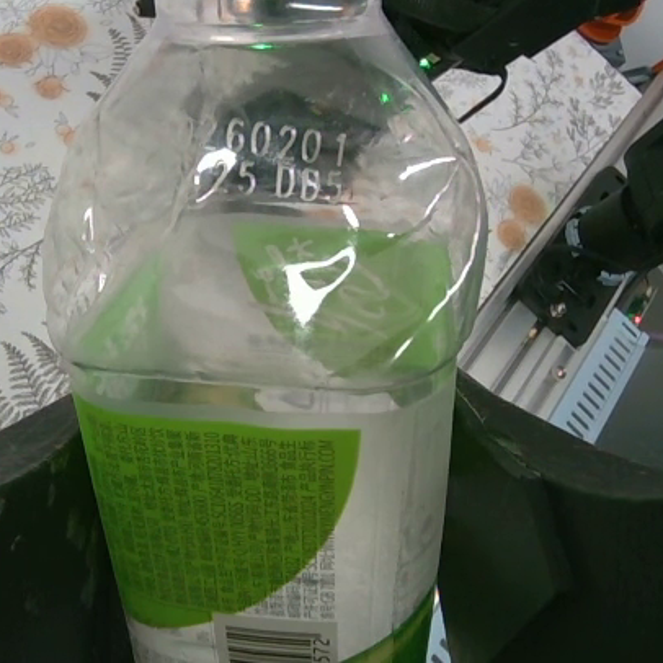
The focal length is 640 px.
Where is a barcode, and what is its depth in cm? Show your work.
Position in the image: (250, 639)
Opposite edges: (219, 639), (335, 639)
Size in pixels = 335 - 219 = 116 px
Actual size ≈ 1.5 cm
Depth = focal length · actual size / size in pixels = 640 · 1.5 / 116 = 8.3 cm
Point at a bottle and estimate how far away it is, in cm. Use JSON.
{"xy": [265, 250], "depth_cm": 7.0}
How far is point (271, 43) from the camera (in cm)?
7.5
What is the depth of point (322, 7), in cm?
7.4
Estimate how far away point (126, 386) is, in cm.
7.3
